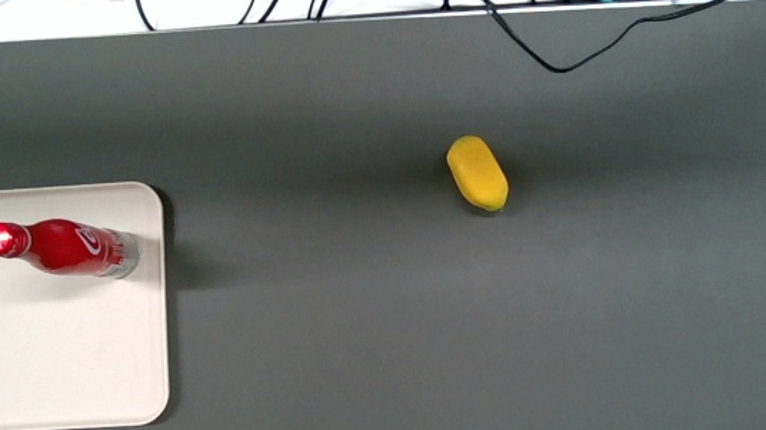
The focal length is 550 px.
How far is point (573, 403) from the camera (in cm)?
59.9
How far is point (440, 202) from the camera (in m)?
0.614
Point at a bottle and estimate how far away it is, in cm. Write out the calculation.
Location: (59, 246)
Edges: (57, 273), (61, 219)
Apparent size = sqrt((61 - 57)**2 + (273 - 219)**2) = 54 px
Actual size ~ 4.9 cm
Distance from the camera = focal length * actual size / apparent size = 550 * 4.9 / 54 = 49.9 cm
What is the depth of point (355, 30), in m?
0.628
